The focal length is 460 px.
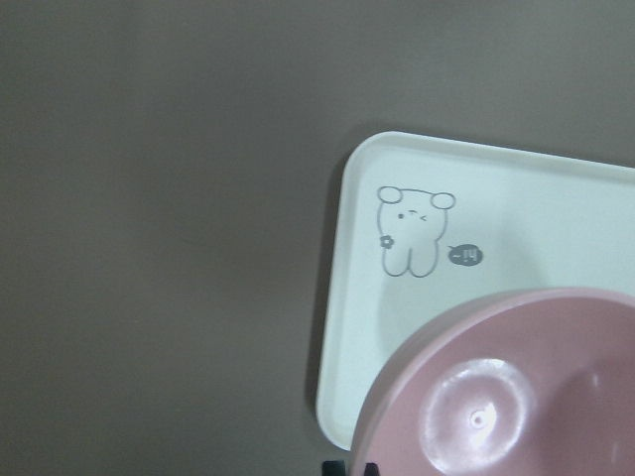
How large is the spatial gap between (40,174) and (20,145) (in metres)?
0.02

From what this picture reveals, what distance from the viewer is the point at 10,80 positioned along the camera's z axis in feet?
0.88

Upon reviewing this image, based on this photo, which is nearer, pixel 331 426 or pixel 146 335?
pixel 146 335

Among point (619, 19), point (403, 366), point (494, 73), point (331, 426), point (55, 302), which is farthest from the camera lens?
point (619, 19)

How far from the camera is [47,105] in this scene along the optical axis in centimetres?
27.2

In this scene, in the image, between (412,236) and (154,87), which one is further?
(412,236)

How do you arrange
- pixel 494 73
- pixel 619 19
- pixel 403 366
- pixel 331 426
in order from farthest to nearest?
pixel 619 19, pixel 494 73, pixel 331 426, pixel 403 366

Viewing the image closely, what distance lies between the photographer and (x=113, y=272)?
0.29 meters

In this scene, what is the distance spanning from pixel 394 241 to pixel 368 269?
2.7cm

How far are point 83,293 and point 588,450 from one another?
28.4cm

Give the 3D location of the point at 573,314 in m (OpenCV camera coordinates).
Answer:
(0.107, 0.031, 0.193)

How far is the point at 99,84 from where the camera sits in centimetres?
27.8

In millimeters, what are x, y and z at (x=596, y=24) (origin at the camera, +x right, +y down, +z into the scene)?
(218, -169, 358)

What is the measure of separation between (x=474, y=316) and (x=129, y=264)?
0.21m

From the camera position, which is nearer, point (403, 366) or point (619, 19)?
point (403, 366)

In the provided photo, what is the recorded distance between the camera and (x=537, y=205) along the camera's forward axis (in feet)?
1.16

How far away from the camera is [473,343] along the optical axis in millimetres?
201

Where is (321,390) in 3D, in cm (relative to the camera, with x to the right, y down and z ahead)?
(0.3, 10.2, 31.6)

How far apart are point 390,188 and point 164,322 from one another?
0.18 metres

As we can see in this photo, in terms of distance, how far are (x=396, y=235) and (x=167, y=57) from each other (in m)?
0.19

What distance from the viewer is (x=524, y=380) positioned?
0.21 m

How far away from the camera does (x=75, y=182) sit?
27.8 centimetres

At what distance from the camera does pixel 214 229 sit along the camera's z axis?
0.981ft
